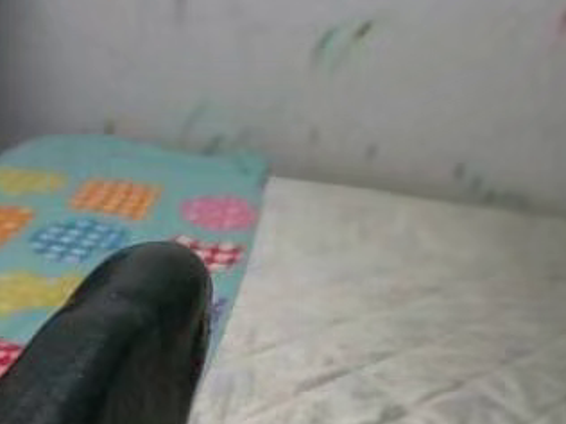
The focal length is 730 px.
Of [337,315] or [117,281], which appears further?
[337,315]

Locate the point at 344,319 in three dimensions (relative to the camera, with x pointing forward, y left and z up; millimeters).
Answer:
(928, -80, -137)

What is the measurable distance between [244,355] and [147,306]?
0.76 meters

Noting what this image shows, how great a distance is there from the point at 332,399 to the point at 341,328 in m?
0.15

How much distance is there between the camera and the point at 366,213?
1.27 m

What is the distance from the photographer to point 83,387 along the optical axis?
6.9 cm

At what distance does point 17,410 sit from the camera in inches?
2.60

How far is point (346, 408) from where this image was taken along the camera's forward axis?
2.475ft

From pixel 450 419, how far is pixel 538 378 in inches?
6.10

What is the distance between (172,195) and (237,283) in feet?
0.94

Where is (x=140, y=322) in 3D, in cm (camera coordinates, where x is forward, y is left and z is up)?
(7.9, 1.5, -1.2)

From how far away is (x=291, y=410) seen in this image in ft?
2.44

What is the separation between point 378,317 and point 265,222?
1.034 feet

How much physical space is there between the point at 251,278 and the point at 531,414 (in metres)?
0.41

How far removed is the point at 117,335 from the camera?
0.250 feet

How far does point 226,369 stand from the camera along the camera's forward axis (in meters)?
0.80

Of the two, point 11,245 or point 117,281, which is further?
point 11,245

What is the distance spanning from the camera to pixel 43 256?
0.99 metres

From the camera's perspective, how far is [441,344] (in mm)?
891

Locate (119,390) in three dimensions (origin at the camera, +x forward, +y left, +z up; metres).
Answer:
(0.072, 0.015, -0.017)
